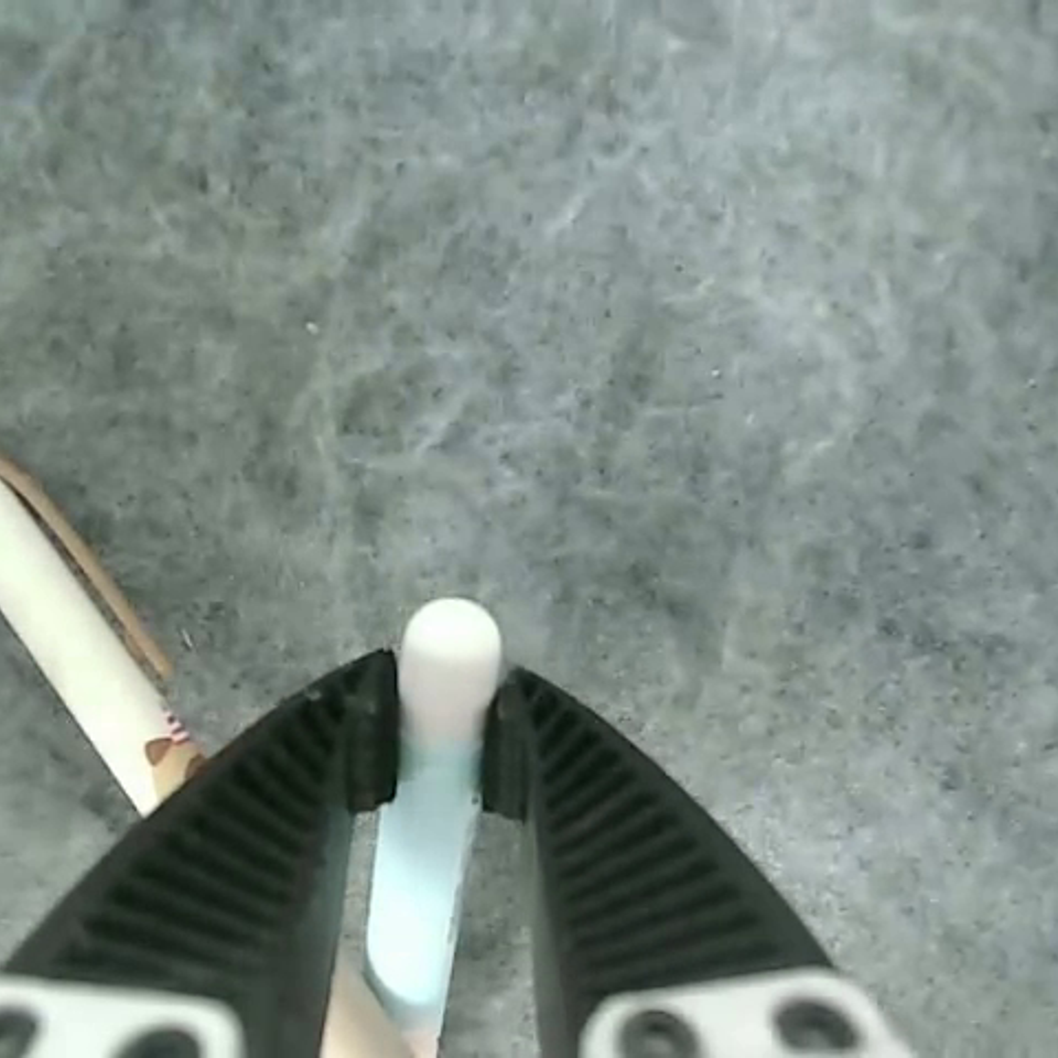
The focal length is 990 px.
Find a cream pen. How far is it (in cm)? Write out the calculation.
Position in the image: (38, 583)
Edges: (5, 616), (94, 555)
Apparent size = √((94 - 5)² + (616 - 555)²) = 108 px
Actual size ≈ 1.6 cm
Distance = focal length · actual size / apparent size = 990 · 1.6 / 108 = 14.7 cm
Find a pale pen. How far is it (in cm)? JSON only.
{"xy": [448, 640], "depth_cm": 12.6}
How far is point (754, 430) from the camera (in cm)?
15.1
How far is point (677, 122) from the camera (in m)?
0.14
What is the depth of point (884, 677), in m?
0.16
